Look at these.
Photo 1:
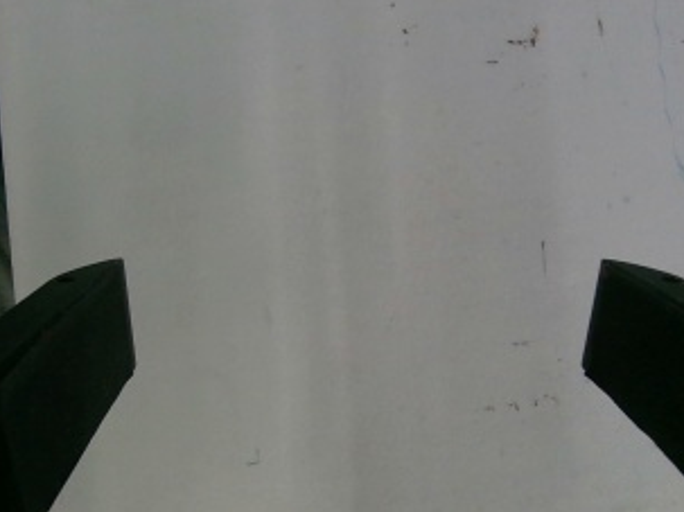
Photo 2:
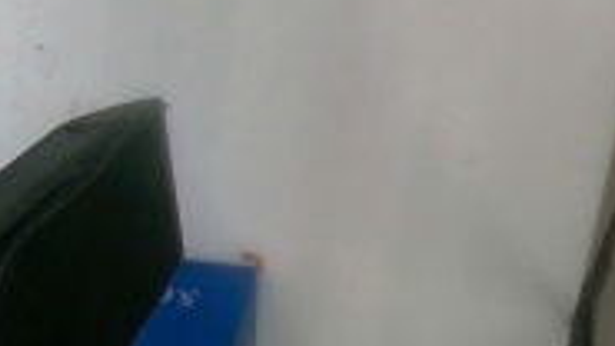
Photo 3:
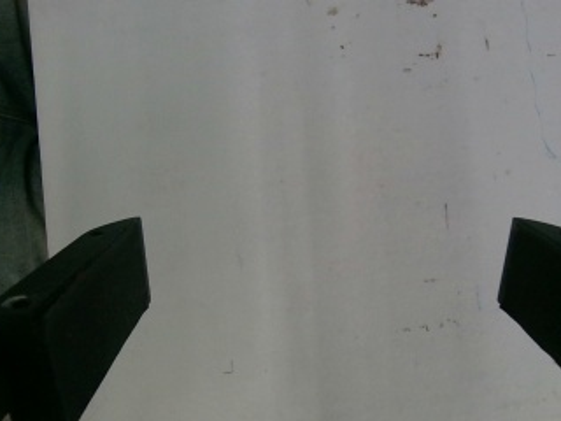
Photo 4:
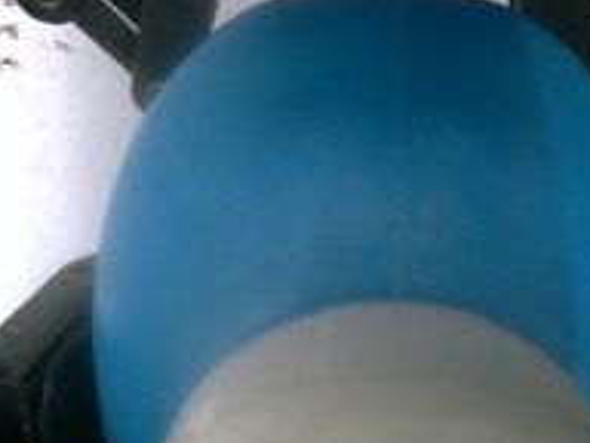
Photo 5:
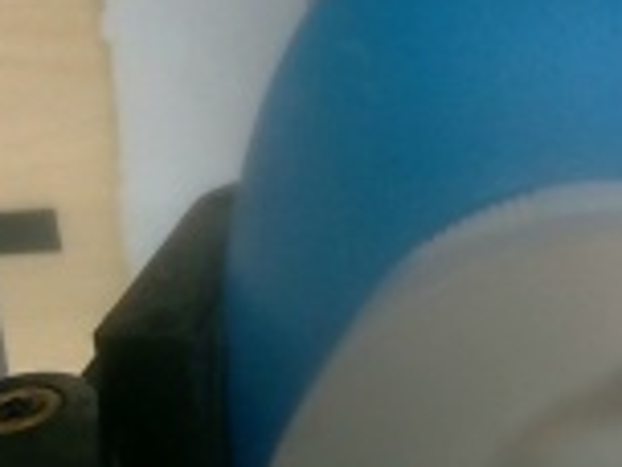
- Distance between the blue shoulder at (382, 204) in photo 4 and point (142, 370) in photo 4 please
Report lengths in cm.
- Around 2.9 centimeters, point to point.
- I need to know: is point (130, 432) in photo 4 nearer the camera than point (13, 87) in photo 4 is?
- yes
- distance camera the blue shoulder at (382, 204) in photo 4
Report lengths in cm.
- The blue shoulder at (382, 204) in photo 4 sits about 5.9 centimeters away.
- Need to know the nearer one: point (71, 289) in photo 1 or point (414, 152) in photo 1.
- Point (71, 289) in photo 1.
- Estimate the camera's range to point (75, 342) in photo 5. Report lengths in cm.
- About 46.9 centimeters.
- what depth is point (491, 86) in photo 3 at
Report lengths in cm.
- Roughly 22.5 centimeters.
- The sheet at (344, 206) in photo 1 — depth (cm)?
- Roughly 21.9 centimeters.
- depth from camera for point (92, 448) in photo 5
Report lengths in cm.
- It's roughly 8.4 centimeters from the lens.
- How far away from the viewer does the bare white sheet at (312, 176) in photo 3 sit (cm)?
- The bare white sheet at (312, 176) in photo 3 sits about 22.6 centimeters away.
